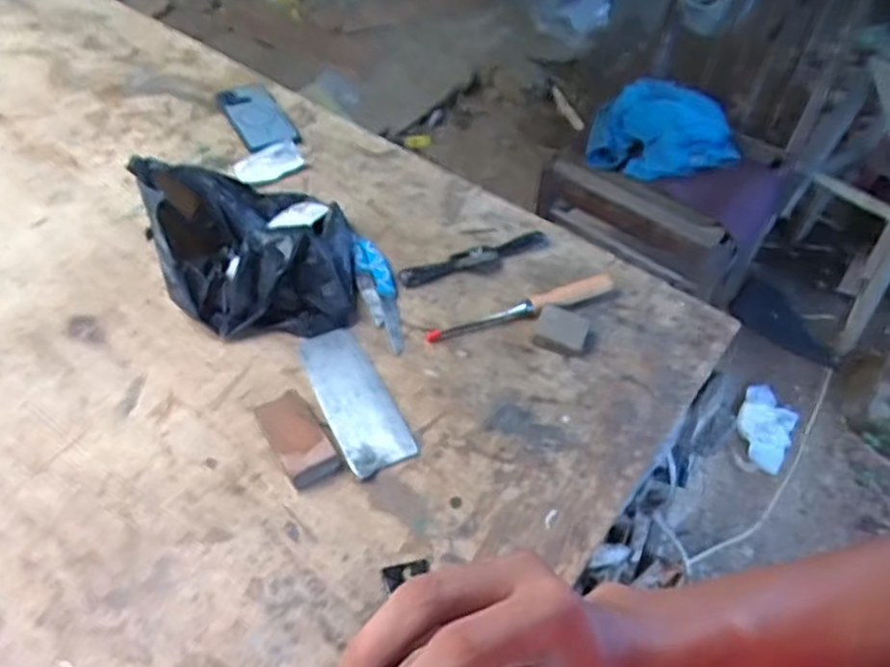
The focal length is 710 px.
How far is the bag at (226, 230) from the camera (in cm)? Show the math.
Edges: (130, 160), (353, 321)
Real size ≈ 32.2 cm
Size in pixels = sqrt((353 - 130)^2 + (321 - 160)^2) = 275 px
Distance = focal length * real size / size in pixels = 710 * 32.2 / 275 = 83.1 cm
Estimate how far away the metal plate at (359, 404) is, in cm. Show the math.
Edges: (323, 334), (390, 466)
Real size ≈ 15.7 cm
Size in pixels = sqrt((390 - 323)^2 + (466 - 334)^2) = 148 px
Distance = focal length * real size / size in pixels = 710 * 15.7 / 148 = 75.3 cm
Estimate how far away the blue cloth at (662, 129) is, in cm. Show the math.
Edges: (584, 154), (740, 154)
Real size ≈ 34.6 cm
Size in pixels = 740 - 584 = 156 px
Distance = focal length * real size / size in pixels = 710 * 34.6 / 156 = 157.5 cm
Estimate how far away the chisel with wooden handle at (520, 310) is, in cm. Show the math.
Edges: (426, 342), (613, 280)
Real size ≈ 23.3 cm
Size in pixels = sqrt((613 - 426)^2 + (342 - 280)^2) = 197 px
Distance = focal length * real size / size in pixels = 710 * 23.3 / 197 = 84.0 cm
